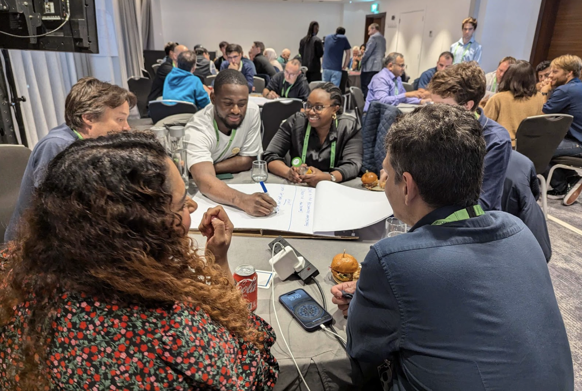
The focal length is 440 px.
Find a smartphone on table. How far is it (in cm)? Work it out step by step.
Position in the image: (305, 309)
Edges: (283, 294), (328, 324)
Apparent size = sqrt((328 - 283)^2 + (324 - 294)^2) = 54 px
True size: about 14.7 cm
Depth = focal length * true size / apparent size = 440 * 14.7 / 54 = 119.8 cm
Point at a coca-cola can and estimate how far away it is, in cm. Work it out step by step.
Position in the image: (247, 284)
Edges: (242, 264), (253, 310)
Apparent size = sqrt((253 - 242)^2 + (310 - 264)^2) = 47 px
True size: about 12.4 cm
Depth = focal length * true size / apparent size = 440 * 12.4 / 47 = 116.1 cm
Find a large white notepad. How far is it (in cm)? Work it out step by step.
Position in the image: (307, 208)
Edges: (191, 215), (390, 207)
Apparent size = sqrt((390 - 191)^2 + (215 - 207)^2) = 199 px
True size: about 77.1 cm
Depth = focal length * true size / apparent size = 440 * 77.1 / 199 = 170.5 cm
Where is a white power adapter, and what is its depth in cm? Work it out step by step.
Position in the image: (287, 263)
Edges: (273, 267), (303, 258)
Apparent size = sqrt((303 - 273)^2 + (267 - 258)^2) = 31 px
True size: about 9.5 cm
Depth = focal length * true size / apparent size = 440 * 9.5 / 31 = 134.8 cm
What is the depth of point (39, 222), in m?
0.861
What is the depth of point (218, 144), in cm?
232.4
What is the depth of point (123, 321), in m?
0.814
